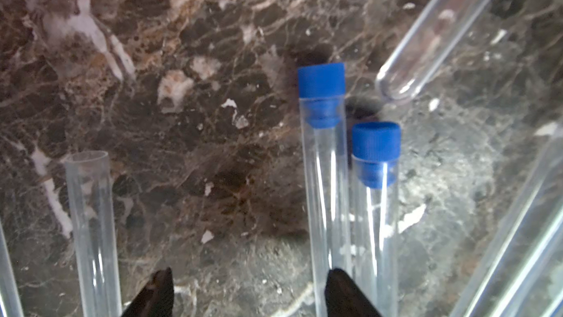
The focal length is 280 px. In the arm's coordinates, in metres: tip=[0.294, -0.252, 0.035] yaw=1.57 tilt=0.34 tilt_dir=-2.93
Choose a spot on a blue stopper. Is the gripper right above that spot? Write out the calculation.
Blue stopper: at (321, 78)
Spot straight below the gripper: (249, 247)
Error right in the image ≈ 0.024 m
Error up in the image ≈ 0.064 m
Image right, in the arm's axes = (cos(yaw), sin(yaw)) = (cos(1.57), sin(1.57)) = (0.001, 1.000)
Image up, in the arm's axes = (-sin(yaw), cos(yaw)) = (-1.000, 0.001)
Move = error right × image right + error up × image up = 0.024 × (0.001, 1.000) + 0.064 × (-1.000, 0.001) = (-0.064, 0.024) m
Goal = tip + move = (0.294, -0.252) + (-0.064, 0.024) = (0.230, -0.228) m
Length of the move = √((-0.064)² + 0.024²) = 0.068 m
Lined up (within 0.02 m)? 0.068 ≥ 0.02, so no
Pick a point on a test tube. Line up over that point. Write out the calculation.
Test tube: at (89, 181)
Spot straight below the gripper: (249, 247)
Error right in the image ≈ -0.068 m
Error up in the image ≈ 0.025 m
Image right, in the arm's axes = (cos(yaw), sin(yaw)) = (cos(1.57), sin(1.57)) = (0.001, 1.000)
Image up, in the arm's axes = (-sin(yaw), cos(yaw)) = (-1.000, 0.001)
Move = error right × image right + error up × image up = -0.068 × (0.001, 1.000) + 0.025 × (-1.000, 0.001) = (-0.025, -0.068) m
Goal = tip + move = (0.294, -0.252) + (-0.025, -0.068) = (0.269, -0.320) m
Length of the move = √((-0.025)² + (-0.068)²) = 0.072 m
Lined up already (within 0.02 m)? 0.072 ≥ 0.02, so no
